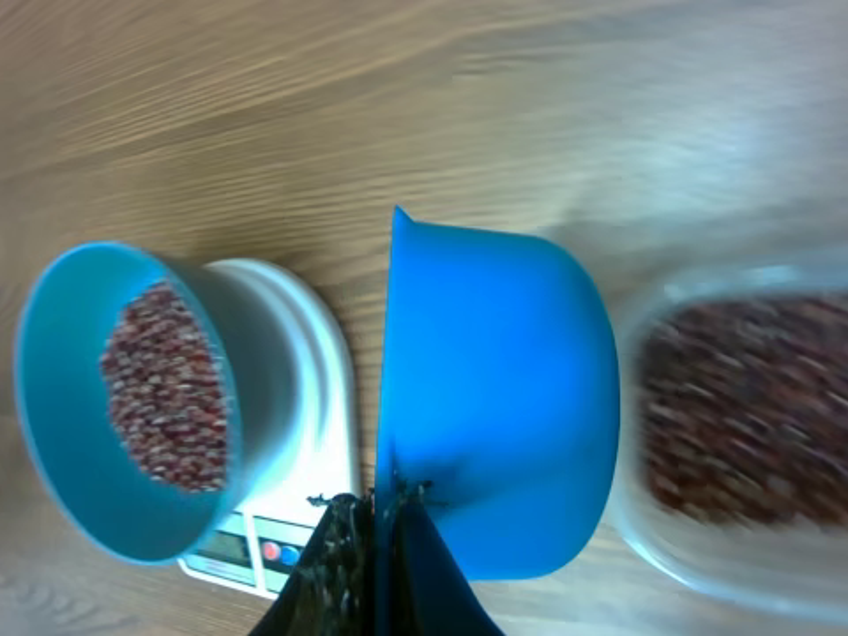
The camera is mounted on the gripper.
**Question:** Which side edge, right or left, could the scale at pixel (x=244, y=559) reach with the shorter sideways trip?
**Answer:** left

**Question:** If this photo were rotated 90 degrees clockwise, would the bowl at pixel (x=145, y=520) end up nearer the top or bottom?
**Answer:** top

